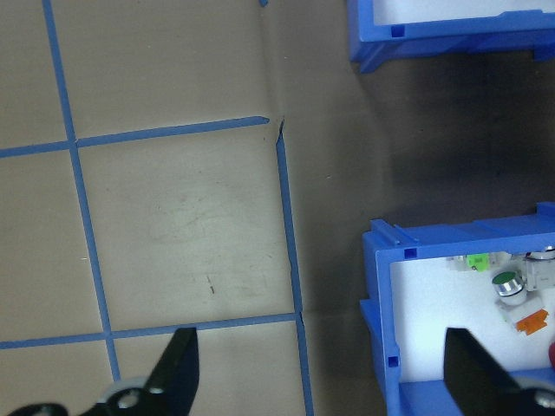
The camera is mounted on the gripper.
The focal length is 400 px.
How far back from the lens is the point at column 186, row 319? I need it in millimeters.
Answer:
496
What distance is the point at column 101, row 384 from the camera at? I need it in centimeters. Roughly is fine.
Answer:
51
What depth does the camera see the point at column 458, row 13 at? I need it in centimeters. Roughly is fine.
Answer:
43
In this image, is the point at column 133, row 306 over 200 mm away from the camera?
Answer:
Yes.
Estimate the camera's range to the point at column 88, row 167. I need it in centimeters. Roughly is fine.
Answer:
47
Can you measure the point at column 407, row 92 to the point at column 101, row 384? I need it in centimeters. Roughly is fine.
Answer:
52
